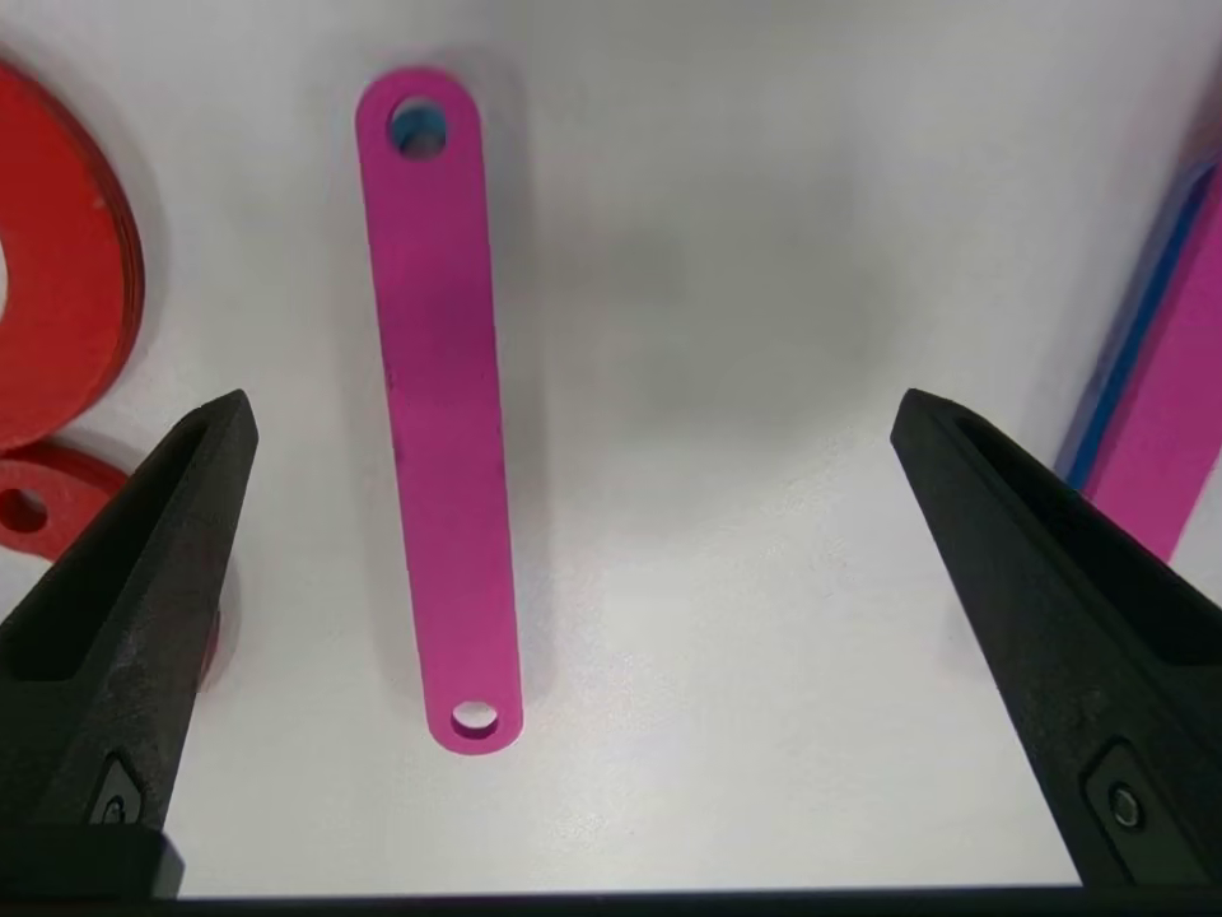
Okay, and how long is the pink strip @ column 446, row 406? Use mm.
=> Approx. 130 mm.
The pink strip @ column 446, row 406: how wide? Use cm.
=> Approx. 2.0 cm.
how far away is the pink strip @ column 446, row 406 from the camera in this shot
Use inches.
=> Approx. 5.7 in.
